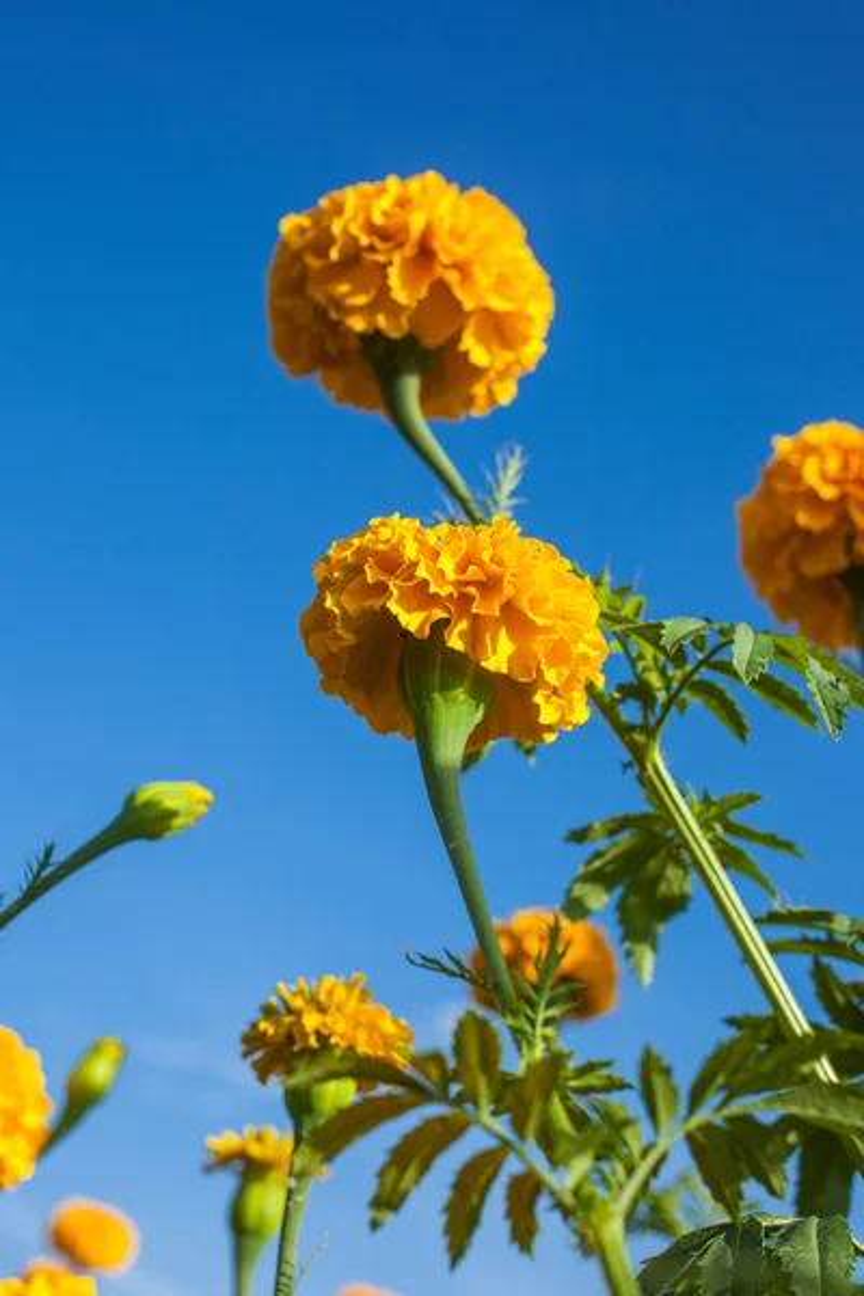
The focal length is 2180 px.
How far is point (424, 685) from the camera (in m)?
0.586
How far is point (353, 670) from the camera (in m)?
0.607
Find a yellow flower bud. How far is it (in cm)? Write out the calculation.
Pixel: (165, 808)
Edge pixels: (124, 819), (212, 795)
Size in the image = √((212 - 124)² + (819 - 795)²) = 91 px
Actual size ≈ 2.7 cm
Distance = focal length · actual size / size in the image = 2180 · 2.7 / 91 = 64.7 cm
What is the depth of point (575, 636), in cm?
58.7
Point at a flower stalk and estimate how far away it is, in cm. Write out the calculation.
Pixel: (439, 750)
Edge pixels: (430, 633), (504, 1014)
Size in the image = √((504 - 430)² + (1014 - 633)²) = 388 px
Actual size ≈ 10.3 cm
Distance = focal length · actual size / size in the image = 2180 · 10.3 / 388 = 57.9 cm
